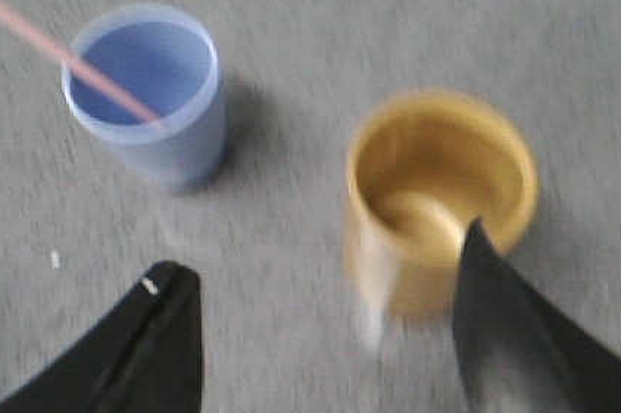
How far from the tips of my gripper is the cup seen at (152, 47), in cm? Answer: 31 cm
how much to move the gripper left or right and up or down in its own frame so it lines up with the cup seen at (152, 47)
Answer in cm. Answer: left by 9 cm, down by 4 cm
